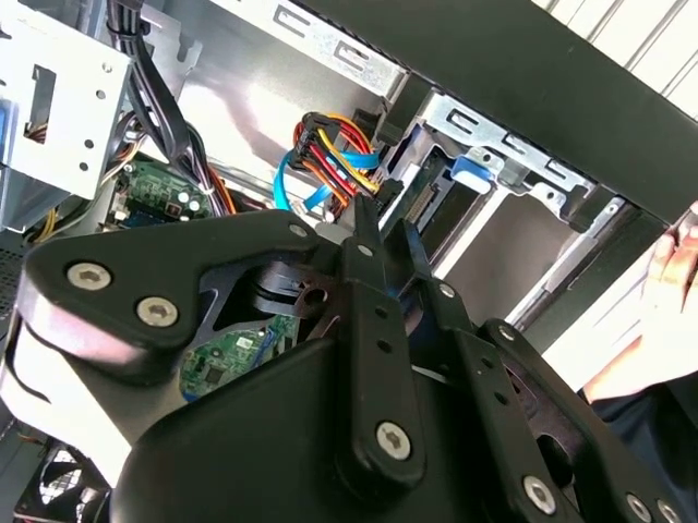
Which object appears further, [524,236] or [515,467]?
[524,236]

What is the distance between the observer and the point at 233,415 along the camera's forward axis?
0.065m

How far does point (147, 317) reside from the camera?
0.067 m

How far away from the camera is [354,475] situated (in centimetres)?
6.1

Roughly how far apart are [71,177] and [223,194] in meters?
0.111

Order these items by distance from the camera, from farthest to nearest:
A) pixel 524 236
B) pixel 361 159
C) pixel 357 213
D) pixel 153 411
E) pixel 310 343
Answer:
pixel 524 236 > pixel 361 159 > pixel 357 213 > pixel 310 343 > pixel 153 411

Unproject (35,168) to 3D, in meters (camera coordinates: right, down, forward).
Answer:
(-0.121, -0.035, 0.165)

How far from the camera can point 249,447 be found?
62 millimetres

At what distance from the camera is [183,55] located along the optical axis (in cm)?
23.9

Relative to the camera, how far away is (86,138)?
0.160 metres

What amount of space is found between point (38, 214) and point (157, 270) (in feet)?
0.552

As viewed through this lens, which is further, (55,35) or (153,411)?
(55,35)

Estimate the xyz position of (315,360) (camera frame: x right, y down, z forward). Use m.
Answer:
(-0.006, 0.020, 0.084)

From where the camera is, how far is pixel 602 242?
18.6 centimetres

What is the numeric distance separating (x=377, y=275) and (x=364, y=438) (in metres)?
0.055

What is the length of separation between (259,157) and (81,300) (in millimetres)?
284

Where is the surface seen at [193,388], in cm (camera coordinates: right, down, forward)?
(-15.6, 13.1, 43.6)

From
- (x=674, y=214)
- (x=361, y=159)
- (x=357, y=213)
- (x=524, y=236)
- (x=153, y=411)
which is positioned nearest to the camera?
(x=153, y=411)

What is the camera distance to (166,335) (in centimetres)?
6.6

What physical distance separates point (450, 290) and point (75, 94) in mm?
147

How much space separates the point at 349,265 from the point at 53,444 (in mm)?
362

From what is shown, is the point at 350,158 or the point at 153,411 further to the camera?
the point at 350,158

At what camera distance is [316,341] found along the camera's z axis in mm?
89
